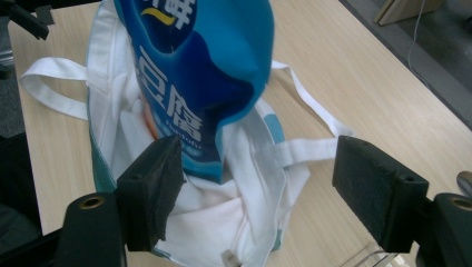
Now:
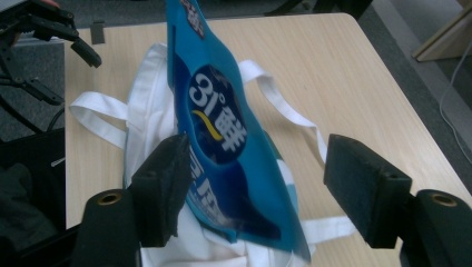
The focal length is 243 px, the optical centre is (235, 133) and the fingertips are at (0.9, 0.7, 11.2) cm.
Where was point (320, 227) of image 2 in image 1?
[309, 147]
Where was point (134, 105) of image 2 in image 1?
[93, 68]
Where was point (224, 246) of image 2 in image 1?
[213, 189]
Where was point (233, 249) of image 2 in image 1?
[223, 191]
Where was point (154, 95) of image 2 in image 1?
[114, 57]
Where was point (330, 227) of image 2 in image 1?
[319, 148]
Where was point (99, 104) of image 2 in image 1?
[53, 68]
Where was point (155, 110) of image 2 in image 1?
[118, 73]
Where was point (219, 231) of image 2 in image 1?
[206, 175]
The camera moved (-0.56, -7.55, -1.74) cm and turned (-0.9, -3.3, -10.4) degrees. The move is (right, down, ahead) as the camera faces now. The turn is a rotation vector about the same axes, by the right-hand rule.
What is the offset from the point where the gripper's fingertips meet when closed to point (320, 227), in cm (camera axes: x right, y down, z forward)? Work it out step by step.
Same point in image 1: (309, 147)
Lens distortion: small
Corrected for the turn = (309, 147) rotated by (0.9, 3.3, 10.4) degrees = (321, 158)
Disparity in y = 158 - 227 = -69 px
Pixels from centre = 158 - 133 = 25 px
Depth = (focal length * move down - pixels from centre * move ahead) / disparity = (243 * (-7.55) - 25 * (-1.74)) / (-69) = (-1834.65 - (-43.5)) / (-69) = -1791.15 / (-69) = 26.0 cm
Right of the camera = (x - centre x) * depth / focal length = (320 - 235) * 26.0 / 243 = 9.1 cm
Down from the camera = (y - centre y) * depth / focal length = (227 - 133) * 26.0 / 243 = 10.1 cm
From the fingertips = (right, down, depth) - fingertips = (9.1, 10.1, 26.0) - (0.9, 0.7, 11.2) = (8.2, 9.4, 14.8) cm
Between the fingers? no
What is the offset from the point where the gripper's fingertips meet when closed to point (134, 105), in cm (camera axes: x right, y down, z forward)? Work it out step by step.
Same point in image 1: (93, 68)
Lens distortion: small
Corrected for the turn = (93, 68) rotated by (0.9, 3.3, 10.4) degrees = (124, 43)
Disparity in y = 43 - 105 = -62 px
Pixels from centre = 43 - 133 = -90 px
Depth = (focal length * move down - pixels from centre * move ahead) / disparity = (243 * (-7.55) - (-90) * (-1.74)) / (-62) = (-1834.65 - 156.6) / (-62) = -1991.25 / (-62) = 32.1 cm
Right of the camera ~ -13.5 cm
Down from the camera ~ -3.8 cm
From the fingertips = (right, down, depth) - fingertips = (-13.5, -3.8, 32.1) - (0.9, 0.7, 11.2) = (-14.4, -4.5, 20.9) cm
Between the fingers? no
